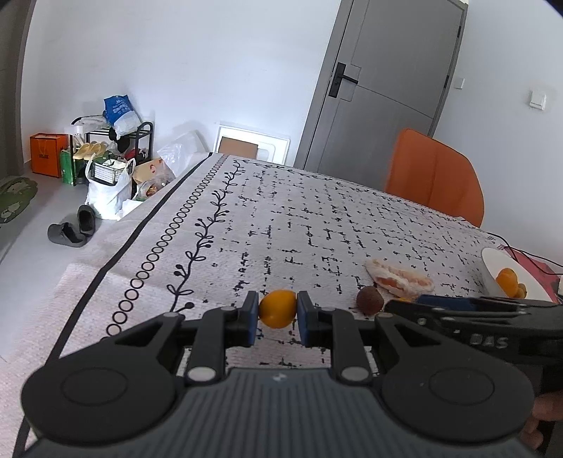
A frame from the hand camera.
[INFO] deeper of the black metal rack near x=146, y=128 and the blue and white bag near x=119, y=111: black metal rack
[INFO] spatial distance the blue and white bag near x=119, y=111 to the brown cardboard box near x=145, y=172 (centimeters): 45
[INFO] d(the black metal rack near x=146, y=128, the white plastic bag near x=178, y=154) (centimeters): 39
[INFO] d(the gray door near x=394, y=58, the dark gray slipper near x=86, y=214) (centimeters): 211
